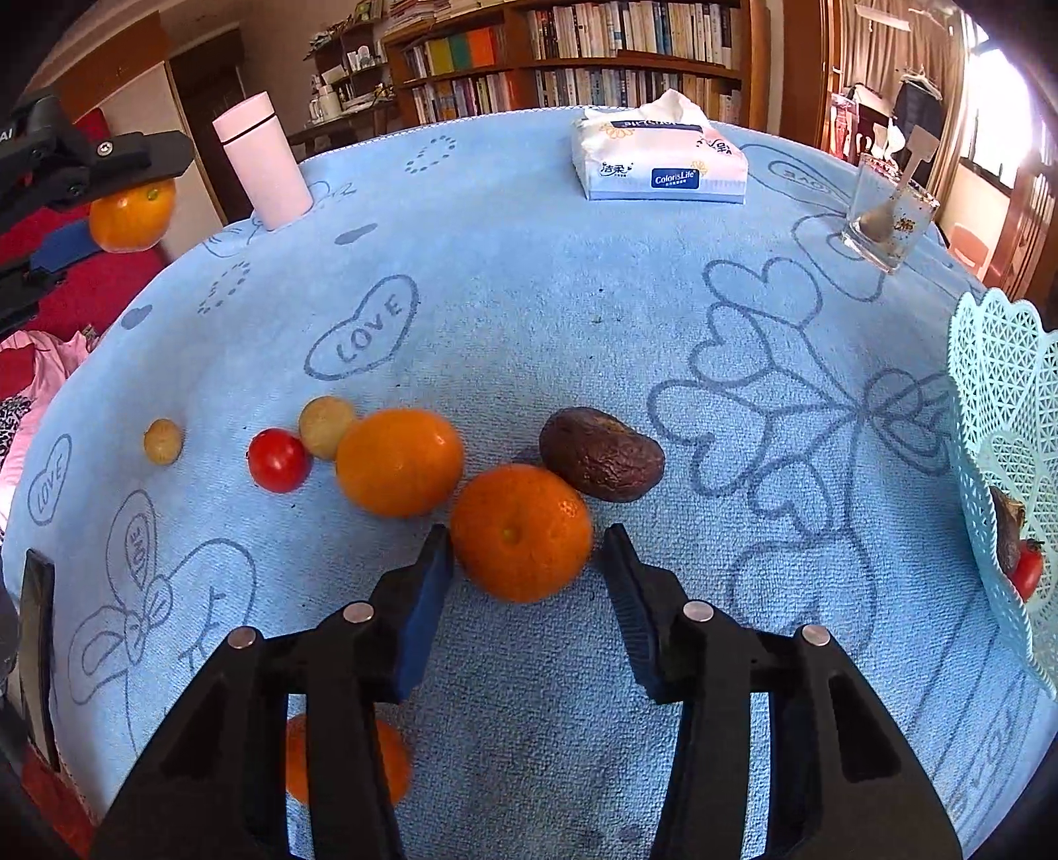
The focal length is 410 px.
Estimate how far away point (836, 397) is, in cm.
13.9
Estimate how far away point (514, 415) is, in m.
0.157
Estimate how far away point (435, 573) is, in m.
0.097
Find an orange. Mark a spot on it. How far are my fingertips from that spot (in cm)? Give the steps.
Where the fingertips would meet: at (527, 545), depth ~ 12.9 cm
Orange: at (520, 524), depth ~ 10.0 cm
Forward = object depth - fingertip depth = 10.0 - 12.9 = -2.9 cm
Right of the fingertips ~ -0.2 cm
Down from the fingertips ~ -1.4 cm
Distance = sqrt(forward**2 + right**2 + down**2) = sqrt((-2.9)**2 + (-0.2)**2 + (-1.4)**2) = 3.2 cm
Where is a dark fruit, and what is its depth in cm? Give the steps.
Pixel: (608, 461)
Edge pixels: (545, 424), (652, 486)
Size in the image = sqrt((652 - 545)**2 + (486 - 424)**2) = 124 px
True size ~ 3.7 cm
Depth = focal length * true size / size in the image = 410 * 3.7 / 124 = 12.2 cm
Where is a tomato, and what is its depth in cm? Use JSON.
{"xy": [277, 458], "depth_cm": 13.8}
